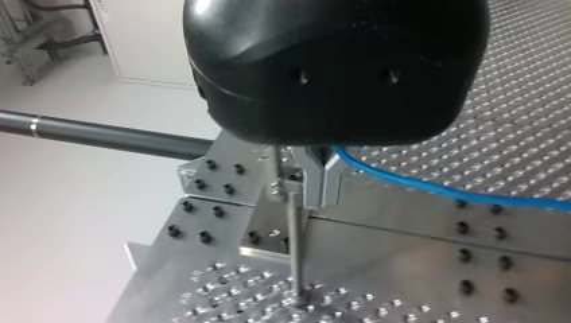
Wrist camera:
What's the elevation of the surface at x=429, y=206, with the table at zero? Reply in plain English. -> Its height is 0.0 cm.
